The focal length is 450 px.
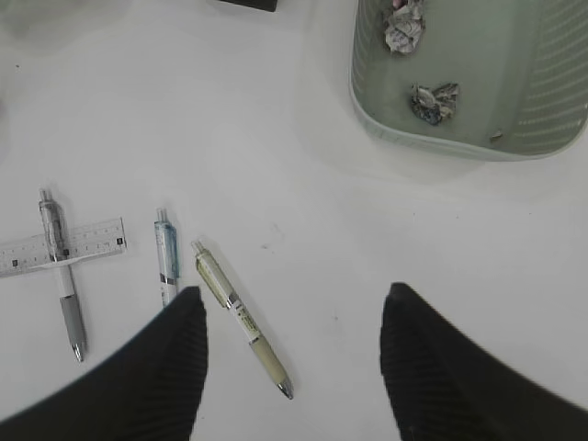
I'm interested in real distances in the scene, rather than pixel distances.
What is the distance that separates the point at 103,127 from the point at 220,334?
0.206 metres

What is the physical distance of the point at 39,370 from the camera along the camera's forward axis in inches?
15.40

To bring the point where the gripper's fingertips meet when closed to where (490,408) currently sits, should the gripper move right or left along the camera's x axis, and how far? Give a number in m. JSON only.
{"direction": "right", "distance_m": 0.030}

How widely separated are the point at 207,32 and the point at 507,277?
12.65 inches

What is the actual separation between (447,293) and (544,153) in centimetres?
13.7

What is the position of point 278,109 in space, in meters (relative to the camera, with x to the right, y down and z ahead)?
(-0.014, -0.079, 0.382)

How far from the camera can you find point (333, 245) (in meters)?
0.372

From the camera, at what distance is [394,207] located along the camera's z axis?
0.369m

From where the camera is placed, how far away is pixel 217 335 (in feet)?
1.235

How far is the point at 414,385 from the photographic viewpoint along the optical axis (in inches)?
3.68

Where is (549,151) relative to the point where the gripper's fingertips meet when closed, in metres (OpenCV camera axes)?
(0.158, -0.058, 0.159)

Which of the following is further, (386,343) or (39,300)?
(39,300)

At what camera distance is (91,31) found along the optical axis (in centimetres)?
40.2

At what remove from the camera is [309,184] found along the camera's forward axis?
0.376 meters

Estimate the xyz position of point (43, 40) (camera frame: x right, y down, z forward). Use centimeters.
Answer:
(-22.5, -14.5, 40.6)

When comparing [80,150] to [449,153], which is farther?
[80,150]

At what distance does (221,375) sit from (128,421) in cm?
33.1

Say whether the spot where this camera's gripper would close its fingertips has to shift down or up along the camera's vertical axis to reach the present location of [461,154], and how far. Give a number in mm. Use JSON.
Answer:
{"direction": "up", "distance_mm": 59}

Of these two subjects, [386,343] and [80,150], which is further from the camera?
[80,150]

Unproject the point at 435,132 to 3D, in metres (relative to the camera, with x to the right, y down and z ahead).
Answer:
(0.113, -0.057, 0.368)

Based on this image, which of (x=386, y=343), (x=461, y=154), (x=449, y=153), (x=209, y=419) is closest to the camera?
(x=386, y=343)

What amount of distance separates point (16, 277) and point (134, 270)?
10.8 centimetres

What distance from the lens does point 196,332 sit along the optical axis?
0.106m

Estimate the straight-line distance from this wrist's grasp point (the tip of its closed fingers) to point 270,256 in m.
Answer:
0.256

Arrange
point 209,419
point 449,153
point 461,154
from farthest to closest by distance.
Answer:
point 209,419 > point 449,153 > point 461,154

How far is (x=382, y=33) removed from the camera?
0.370 meters

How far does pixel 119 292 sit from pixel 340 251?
0.191 m
